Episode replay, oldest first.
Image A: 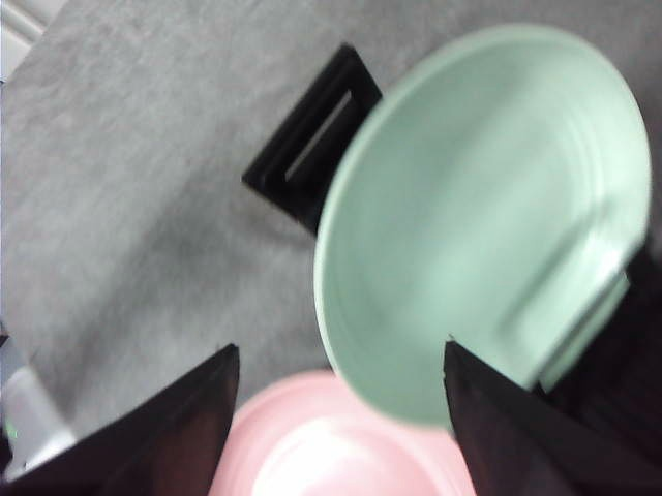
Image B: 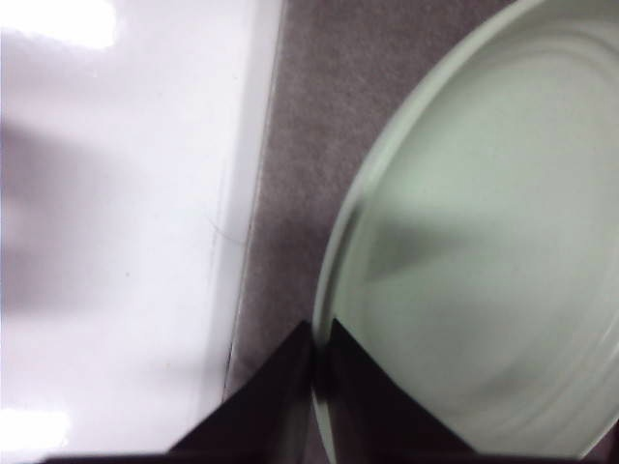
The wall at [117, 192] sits 202 mm from the camera.
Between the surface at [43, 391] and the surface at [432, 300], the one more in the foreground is the surface at [432, 300].
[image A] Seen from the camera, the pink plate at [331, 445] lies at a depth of 328 mm.
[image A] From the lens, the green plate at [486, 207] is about 248 mm away.
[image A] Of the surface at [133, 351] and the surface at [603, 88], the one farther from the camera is the surface at [133, 351].
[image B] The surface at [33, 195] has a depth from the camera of 193 mm.
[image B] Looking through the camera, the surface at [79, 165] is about 195 mm away.
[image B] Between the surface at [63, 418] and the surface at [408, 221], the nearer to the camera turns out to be the surface at [408, 221].
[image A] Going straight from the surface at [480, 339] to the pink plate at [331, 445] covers 136 mm.
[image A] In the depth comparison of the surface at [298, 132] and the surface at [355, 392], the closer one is the surface at [355, 392].
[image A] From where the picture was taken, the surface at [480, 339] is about 269 mm away.
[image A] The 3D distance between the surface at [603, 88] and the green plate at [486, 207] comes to 77 mm.
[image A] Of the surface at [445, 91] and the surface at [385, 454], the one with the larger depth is the surface at [385, 454].
